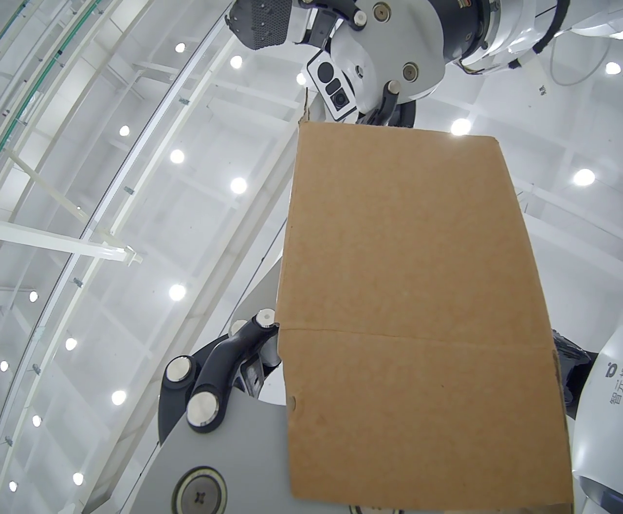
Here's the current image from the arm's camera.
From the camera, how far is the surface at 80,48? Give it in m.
Depth: 2.443 metres.
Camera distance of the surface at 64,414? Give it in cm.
Estimated at 354.0 centimetres.
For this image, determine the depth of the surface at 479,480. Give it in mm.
45 millimetres, roughly.
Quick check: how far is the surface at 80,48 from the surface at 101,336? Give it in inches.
I get 156.2 inches.
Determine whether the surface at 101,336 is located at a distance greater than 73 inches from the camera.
Yes.
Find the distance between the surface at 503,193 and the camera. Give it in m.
The depth is 0.073 metres.
